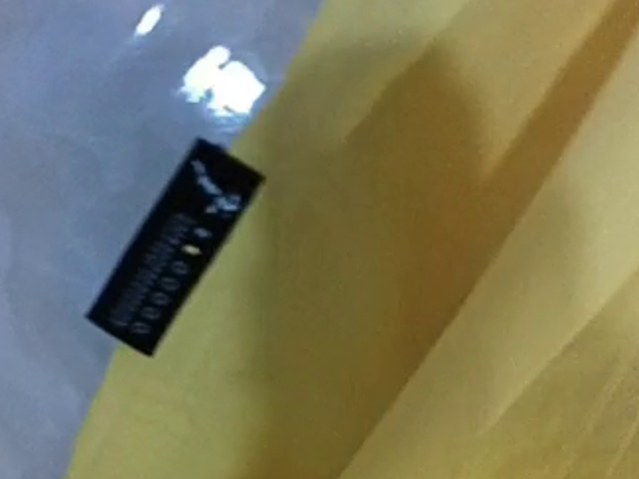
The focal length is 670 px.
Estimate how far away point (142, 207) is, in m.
0.129
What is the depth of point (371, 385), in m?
0.128
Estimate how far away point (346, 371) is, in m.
0.128
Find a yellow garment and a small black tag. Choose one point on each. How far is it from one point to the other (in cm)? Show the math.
Yellow garment: pixel (503, 414), depth ≈ 12.2 cm
Small black tag: pixel (200, 207), depth ≈ 11.9 cm
Difference across the image ≈ 7.0 cm
Depth difference = 12.2 - 11.9 = 0.3 cm
Distance = sqrt(difference across the image^2 + depth difference^2) = sqrt(7.0^2 + 0.3^2) = 7.0 cm
